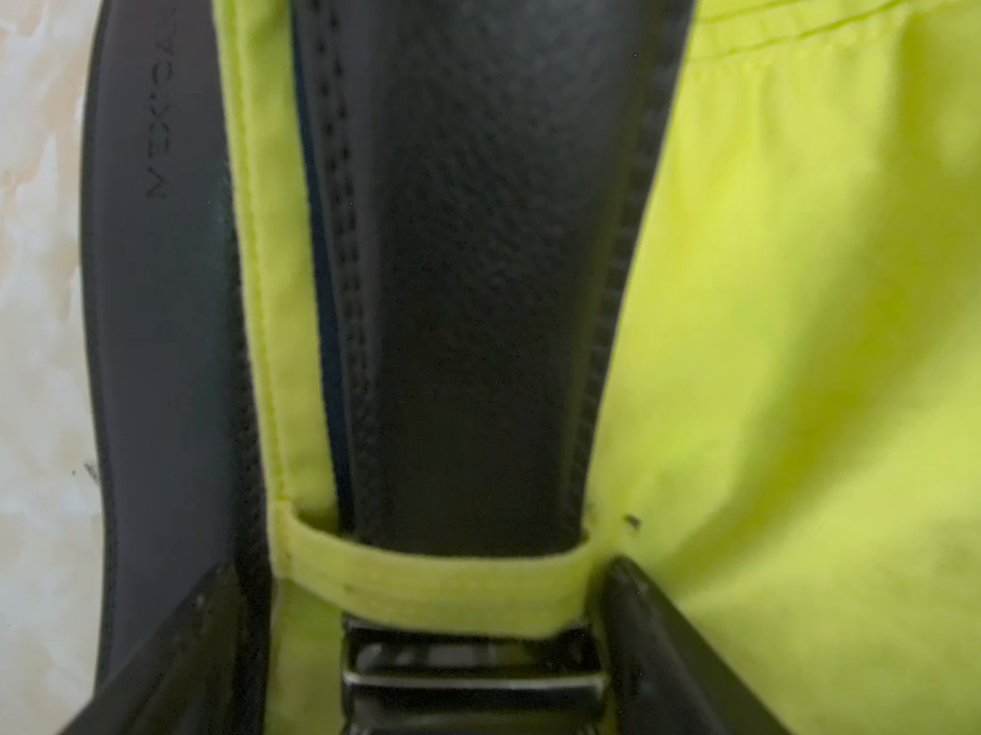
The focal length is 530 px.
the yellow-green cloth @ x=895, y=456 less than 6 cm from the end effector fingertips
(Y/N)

N

